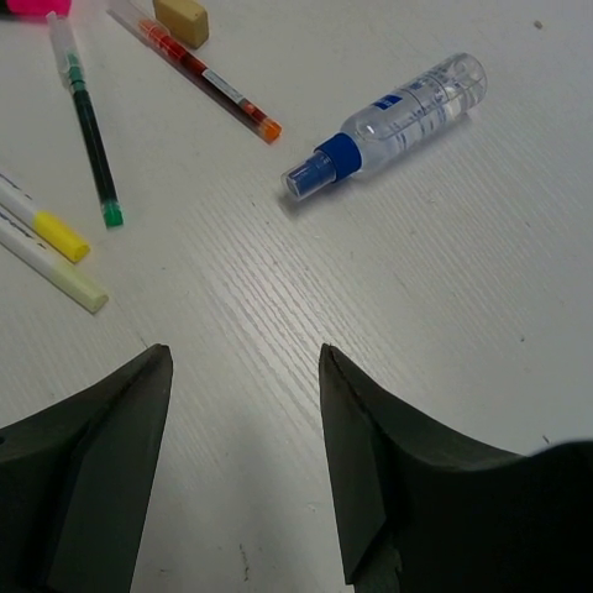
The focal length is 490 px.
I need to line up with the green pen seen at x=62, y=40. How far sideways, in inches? 4.6 in left.
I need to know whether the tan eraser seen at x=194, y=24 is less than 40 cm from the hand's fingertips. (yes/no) Yes.
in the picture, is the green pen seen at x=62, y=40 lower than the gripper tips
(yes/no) No.
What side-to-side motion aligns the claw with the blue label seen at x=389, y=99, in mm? 73 mm right.
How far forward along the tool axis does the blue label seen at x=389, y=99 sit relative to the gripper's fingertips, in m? 0.170 m.
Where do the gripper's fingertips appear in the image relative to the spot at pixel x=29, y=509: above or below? Above.
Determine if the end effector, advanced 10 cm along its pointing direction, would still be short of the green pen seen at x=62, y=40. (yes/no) Yes.
